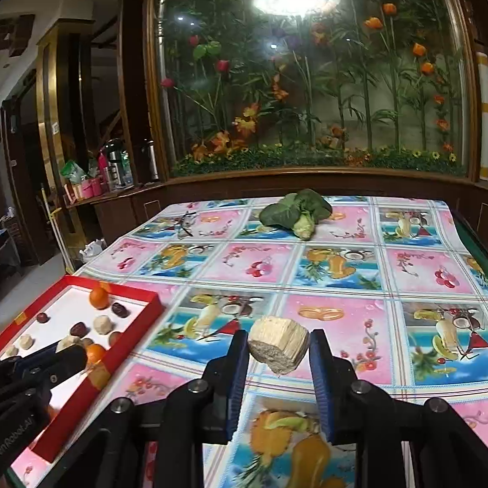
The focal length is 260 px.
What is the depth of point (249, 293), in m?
0.329
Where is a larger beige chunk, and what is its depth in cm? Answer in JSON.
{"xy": [278, 343], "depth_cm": 10.1}
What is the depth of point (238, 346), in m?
0.100
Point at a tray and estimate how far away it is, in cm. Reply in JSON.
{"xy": [65, 307], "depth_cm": 31.6}
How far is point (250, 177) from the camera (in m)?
1.231
